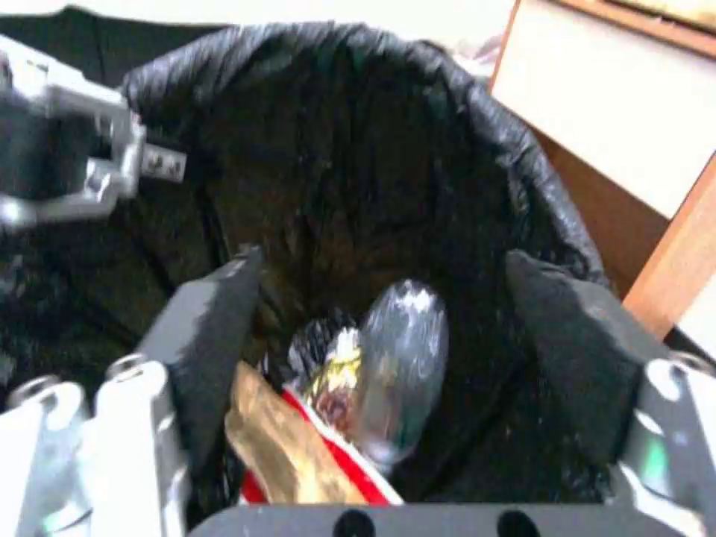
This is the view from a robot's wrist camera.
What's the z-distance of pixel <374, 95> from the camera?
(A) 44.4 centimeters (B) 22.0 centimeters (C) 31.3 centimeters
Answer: B
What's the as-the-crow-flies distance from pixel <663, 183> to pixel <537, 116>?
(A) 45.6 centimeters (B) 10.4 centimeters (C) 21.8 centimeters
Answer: C
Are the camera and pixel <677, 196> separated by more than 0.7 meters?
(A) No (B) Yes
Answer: A
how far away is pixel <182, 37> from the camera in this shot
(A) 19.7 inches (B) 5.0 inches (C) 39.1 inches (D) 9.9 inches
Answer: A
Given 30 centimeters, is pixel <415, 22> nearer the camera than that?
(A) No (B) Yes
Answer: A
